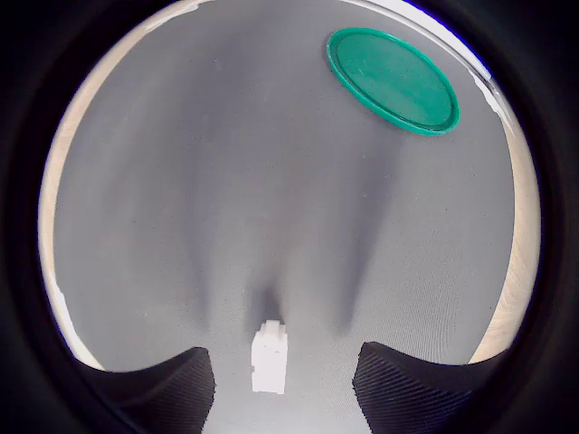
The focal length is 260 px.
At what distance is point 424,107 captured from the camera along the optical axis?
0.101 m

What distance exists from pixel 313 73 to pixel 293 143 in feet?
0.137

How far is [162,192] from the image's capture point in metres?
0.099

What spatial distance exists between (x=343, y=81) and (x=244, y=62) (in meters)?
0.052

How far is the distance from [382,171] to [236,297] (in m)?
0.079

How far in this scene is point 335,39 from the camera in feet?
0.321

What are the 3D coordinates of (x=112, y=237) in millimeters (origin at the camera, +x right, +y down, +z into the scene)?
(-94, 7, 97)

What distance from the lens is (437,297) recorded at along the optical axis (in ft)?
0.324

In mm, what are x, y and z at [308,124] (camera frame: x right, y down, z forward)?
(7, -42, 101)

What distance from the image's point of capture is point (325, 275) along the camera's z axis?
9.8 centimetres

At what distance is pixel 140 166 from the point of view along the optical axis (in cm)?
9.9

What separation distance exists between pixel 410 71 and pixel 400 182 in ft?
0.251

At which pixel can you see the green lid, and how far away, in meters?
[392, 80], 0.102 meters

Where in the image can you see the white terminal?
(270, 357)

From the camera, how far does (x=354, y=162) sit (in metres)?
0.100

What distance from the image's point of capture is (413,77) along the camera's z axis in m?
0.102
